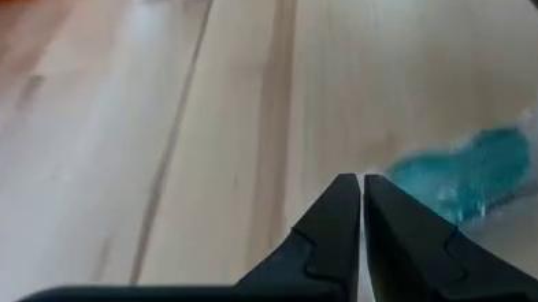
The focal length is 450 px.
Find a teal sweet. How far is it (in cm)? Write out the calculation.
Position in the image: (462, 181)
Edges: (454, 149), (477, 216)
Span in pixels = √((477 - 454)² + (216 - 149)²) = 71 px
Actual span ≈ 2.0 cm
Depth = focal length · actual span / span in pixels = 450 · 2.0 / 71 = 12.7 cm
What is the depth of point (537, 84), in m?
0.147
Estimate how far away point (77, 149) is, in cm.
17.1
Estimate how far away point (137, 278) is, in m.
0.130
